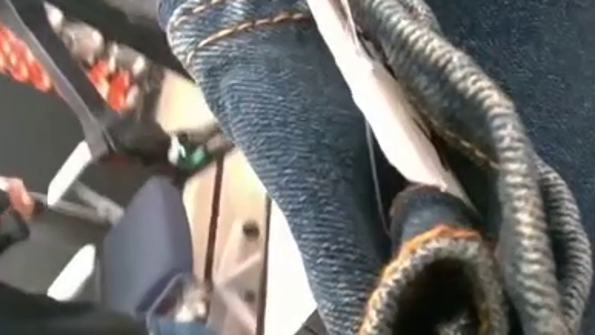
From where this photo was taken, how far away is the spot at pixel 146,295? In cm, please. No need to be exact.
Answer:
Its depth is about 167 cm.
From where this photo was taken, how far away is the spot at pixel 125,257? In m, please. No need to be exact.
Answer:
1.94 m or so.
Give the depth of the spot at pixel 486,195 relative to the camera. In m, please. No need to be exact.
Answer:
Its depth is about 0.07 m.
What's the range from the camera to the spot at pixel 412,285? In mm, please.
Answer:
63 mm, roughly.
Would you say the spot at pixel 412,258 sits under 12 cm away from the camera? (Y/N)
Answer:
Y
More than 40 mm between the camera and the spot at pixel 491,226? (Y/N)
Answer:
Y
